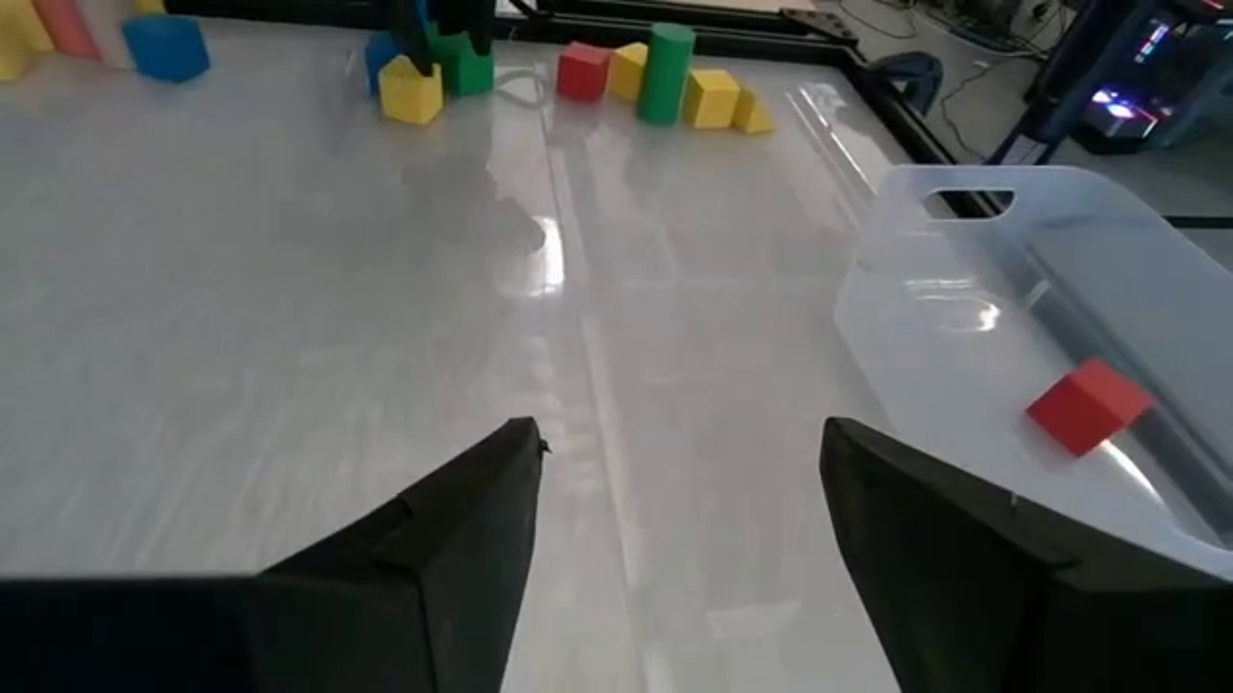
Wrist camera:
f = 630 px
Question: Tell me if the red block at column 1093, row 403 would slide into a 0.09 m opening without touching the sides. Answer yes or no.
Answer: Yes.

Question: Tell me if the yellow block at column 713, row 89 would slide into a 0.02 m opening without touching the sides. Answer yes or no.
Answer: No.

